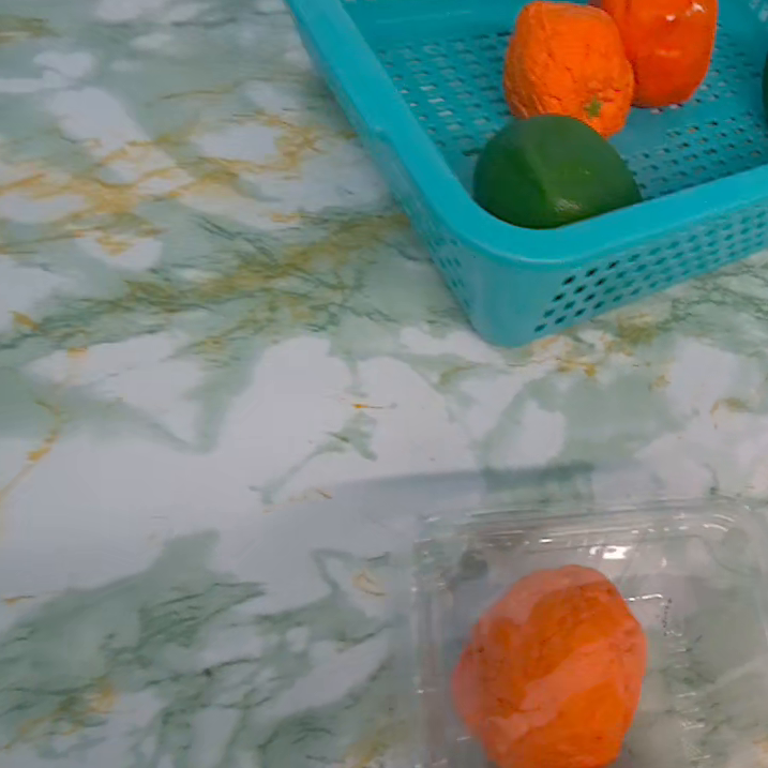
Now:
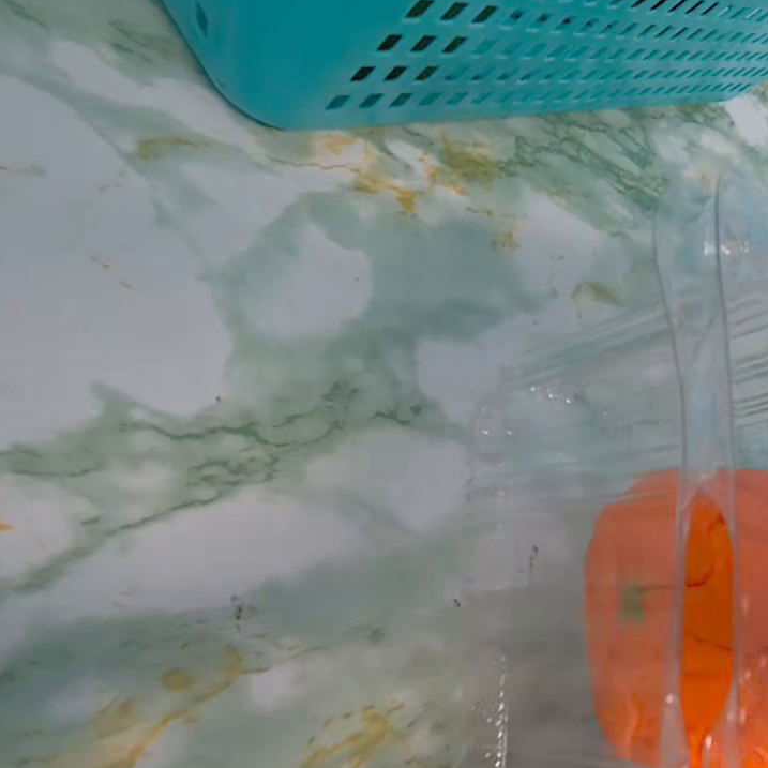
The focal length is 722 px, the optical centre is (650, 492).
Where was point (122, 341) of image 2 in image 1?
[431, 491]
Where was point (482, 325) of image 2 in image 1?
[640, 445]
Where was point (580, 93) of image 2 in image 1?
[715, 260]
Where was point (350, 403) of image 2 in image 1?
[550, 510]
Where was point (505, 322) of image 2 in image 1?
[656, 440]
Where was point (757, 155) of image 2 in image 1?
out of view
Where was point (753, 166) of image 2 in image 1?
out of view
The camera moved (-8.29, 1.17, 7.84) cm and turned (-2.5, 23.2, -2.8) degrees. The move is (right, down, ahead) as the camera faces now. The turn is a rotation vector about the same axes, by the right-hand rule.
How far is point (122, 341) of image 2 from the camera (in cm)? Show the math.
In image 1: (431, 491)
Lens distortion: small, but non-square pixels can throw off triangulation
Estimated depth ~ 15.9 cm
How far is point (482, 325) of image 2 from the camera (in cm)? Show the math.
In image 1: (640, 445)
Lens distortion: small, but non-square pixels can throw off triangulation
Estimated depth ~ 23.1 cm
